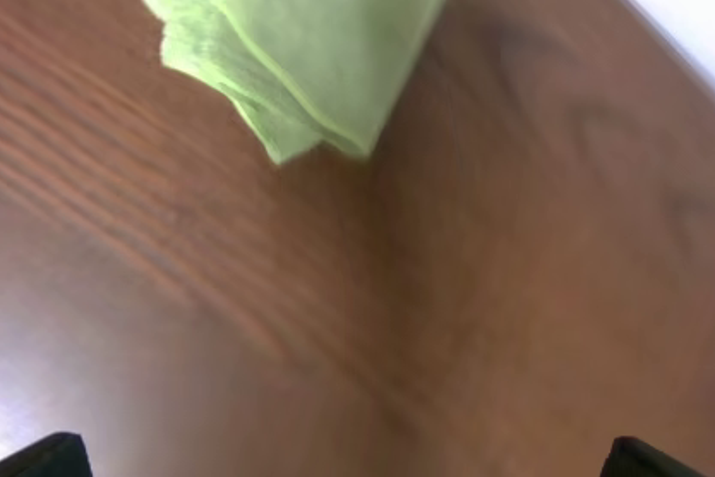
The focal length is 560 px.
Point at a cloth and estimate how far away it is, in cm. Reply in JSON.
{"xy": [295, 33], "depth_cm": 28.3}
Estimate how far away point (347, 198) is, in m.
0.34
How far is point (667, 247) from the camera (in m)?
0.43
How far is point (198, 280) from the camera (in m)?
0.31
